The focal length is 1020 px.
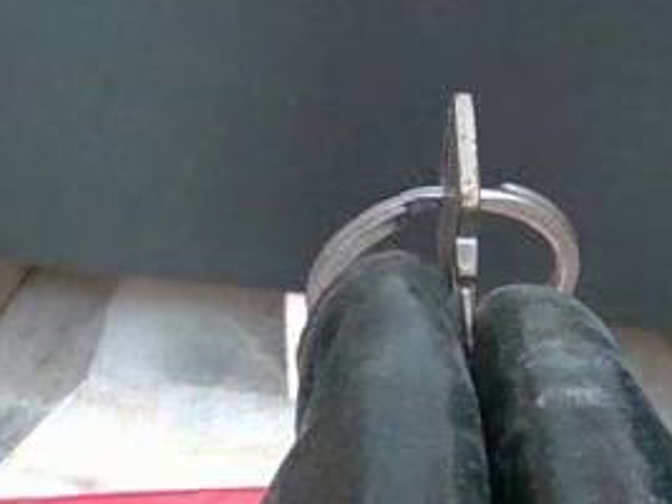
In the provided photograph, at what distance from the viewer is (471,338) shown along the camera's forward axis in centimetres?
8.4

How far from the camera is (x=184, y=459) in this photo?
3.230 ft

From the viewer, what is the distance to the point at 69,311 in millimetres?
1169

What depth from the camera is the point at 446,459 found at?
59mm

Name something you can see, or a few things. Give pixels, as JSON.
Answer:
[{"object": "keys", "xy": [451, 228]}]

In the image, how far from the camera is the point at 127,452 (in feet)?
3.260

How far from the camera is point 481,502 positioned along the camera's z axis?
58mm
